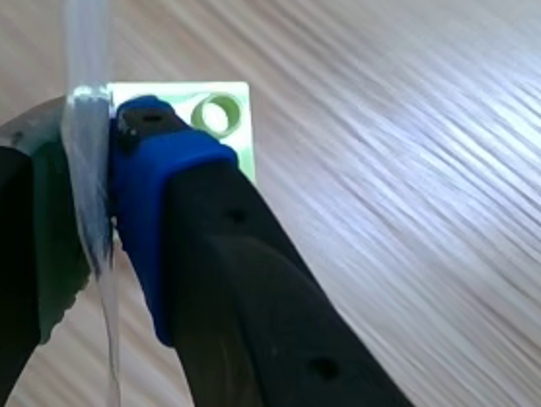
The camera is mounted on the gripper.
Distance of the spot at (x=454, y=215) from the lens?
23.9 cm
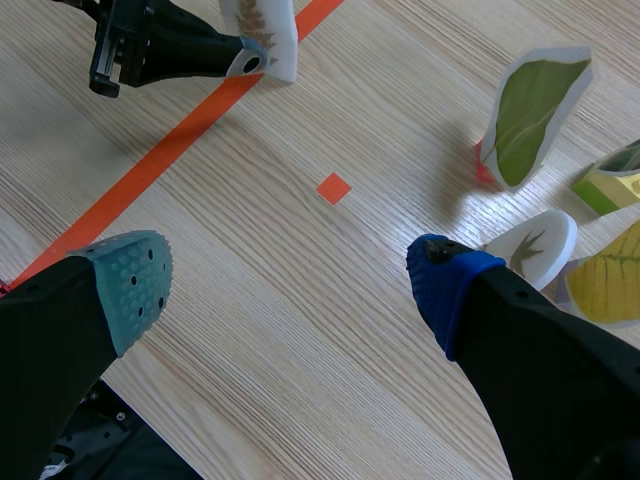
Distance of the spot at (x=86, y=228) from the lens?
28.9 cm
